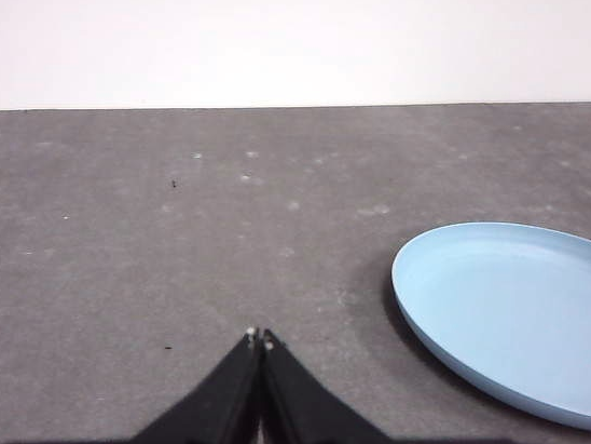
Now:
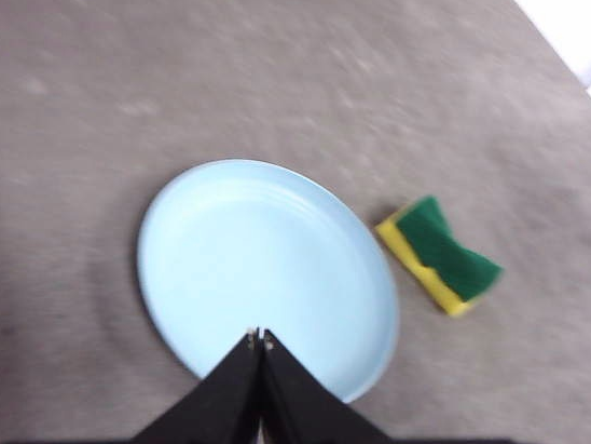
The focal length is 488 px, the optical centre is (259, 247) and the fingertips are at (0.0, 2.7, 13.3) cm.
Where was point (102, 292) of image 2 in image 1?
[363, 323]
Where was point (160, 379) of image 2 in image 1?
[432, 395]
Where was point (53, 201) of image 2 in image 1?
[313, 266]
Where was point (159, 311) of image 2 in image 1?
[428, 334]
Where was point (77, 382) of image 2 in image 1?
[347, 387]
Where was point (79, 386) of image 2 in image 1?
[349, 390]
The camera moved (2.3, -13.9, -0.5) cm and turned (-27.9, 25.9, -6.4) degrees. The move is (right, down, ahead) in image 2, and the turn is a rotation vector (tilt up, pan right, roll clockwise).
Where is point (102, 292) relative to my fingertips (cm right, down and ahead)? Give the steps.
Match in image 1: (363, 323)
Lens distortion: small
Corrected for the turn = (363, 323) rotated by (27.9, -25.9, 6.4) degrees = (139, 73)
Parallax in y = 73 - 292 = -219 px
Pixels from centre = 73 - 247 = -174 px
Depth = (focal length · move down - pixels from centre · move ahead) / parallax = (488 · (-13.9) - (-174) · (-0.5)) / (-219) = (-6783.2 - 87) / (-219) = -6870.2 / (-219) = 31.4 cm
Right of the camera = (x - centre x) · depth / focal length = (102 - 259) · 31.4 / 488 = -10.1 cm
Down from the camera = (y - centre y) · depth / focal length = (292 - 247) · 31.4 / 488 = 2.9 cm
Offset = (right, down, depth) - fingertips = (-10.1, 2.9, 31.4) - (0.0, 2.7, 13.3) = (-10.1, 0.2, 18.1) cm
Would the fingertips close on that exact spot? no
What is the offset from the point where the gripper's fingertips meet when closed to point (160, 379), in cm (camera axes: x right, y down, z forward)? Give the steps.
Match in image 1: (432, 395)
Lens distortion: small
Corrected for the turn = (432, 395) rotated by (27.9, -25.9, 6.4) degrees = (196, 152)
Parallax in y = 152 - 379 = -227 px
Pixels from centre = 152 - 247 = -95 px
Depth = (focal length · move down - pixels from centre · move ahead) / parallax = (488 · (-13.9) - (-95) · (-0.5)) / (-227) = (-6783.2 - 47.5) / (-227) = -6830.7 / (-227) = 30.1 cm
Right of the camera = (x - centre x) · depth / focal length = (160 - 259) · 30.1 / 488 = -6.1 cm
Down from the camera = (y - centre y) · depth / focal length = (379 - 247) · 30.1 / 488 = 8.1 cm
Offset = (right, down, depth) - fingertips = (-6.1, 8.1, 30.1) - (0.0, 2.7, 13.3) = (-6.1, 5.4, 16.8) cm
Would the fingertips close on that exact spot? no
